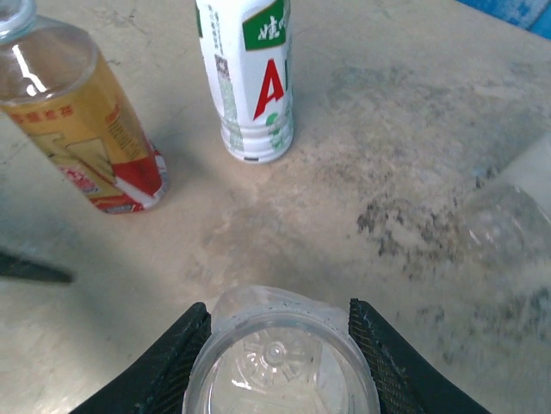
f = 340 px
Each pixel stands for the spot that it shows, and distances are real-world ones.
Prompt: Could you work out the distance between the point at (x=118, y=113) and the point at (x=365, y=158)? Roughly is fine.
Response: roughly 21 cm

Prompt: Could you work out the distance between the point at (x=214, y=121) and the point at (x=470, y=103)? Roughly is fine.
Response: roughly 26 cm

Prompt: Could you work out the distance between the point at (x=340, y=222) and the point at (x=411, y=214)? Roughly is fine.
Response: roughly 6 cm

Prompt: depth of the point at (x=411, y=214)
Roughly is fine.
Response: roughly 29 cm

Prompt: Of the point at (x=340, y=222) and the point at (x=118, y=113), which lies nearer to the camera?
Response: the point at (x=118, y=113)

